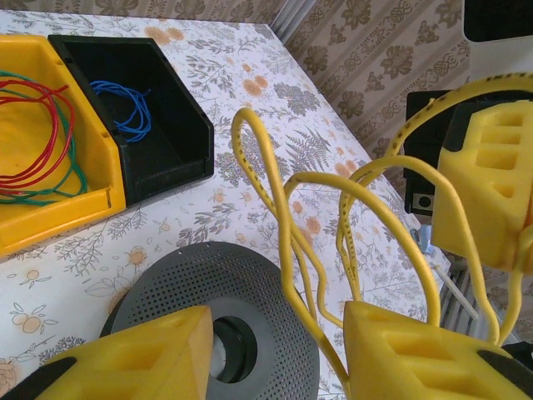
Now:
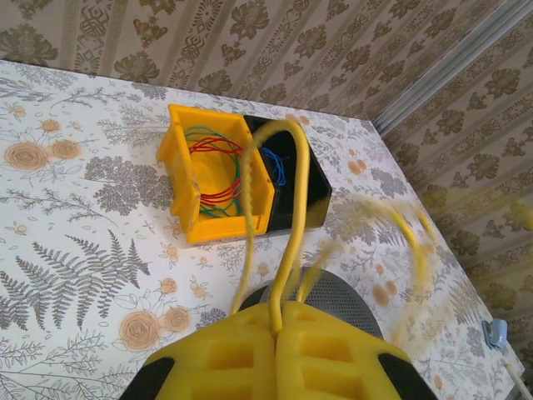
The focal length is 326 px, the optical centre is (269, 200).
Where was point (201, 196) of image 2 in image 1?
[1, 180]
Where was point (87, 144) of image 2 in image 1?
out of view
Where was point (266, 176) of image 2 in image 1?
[100, 128]
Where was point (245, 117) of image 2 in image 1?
[52, 38]
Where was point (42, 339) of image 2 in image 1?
out of view
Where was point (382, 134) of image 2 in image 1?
[284, 39]
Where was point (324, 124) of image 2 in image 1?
[205, 36]
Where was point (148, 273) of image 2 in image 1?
out of view
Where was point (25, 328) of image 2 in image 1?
out of view
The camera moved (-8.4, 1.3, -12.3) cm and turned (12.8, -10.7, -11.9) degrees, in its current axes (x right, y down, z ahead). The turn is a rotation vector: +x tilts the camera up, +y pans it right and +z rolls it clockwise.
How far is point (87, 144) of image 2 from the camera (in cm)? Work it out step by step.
Same point in image 1: out of view, so can't triangulate
Depth by eye ≈ 42.2 cm
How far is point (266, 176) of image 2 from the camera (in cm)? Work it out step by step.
Same point in image 1: (100, 128)
Lens distortion: small
Without the rotation = (100, 128) rotated by (-12.8, 10.7, 11.9) degrees = (184, 180)
Disparity in x = 184 − 266 = -82 px
Pixels from centre = 184 − 269 = -85 px
Depth = (focal length × move right − pixels from centre × move ahead) ÷ disparity = (326 × (-8.4) − (-85) × (-12.3)) ÷ (-82) = (-2738.4 − 1045.5) ÷ (-82) = -3783.9 ÷ (-82) = 46.1 cm
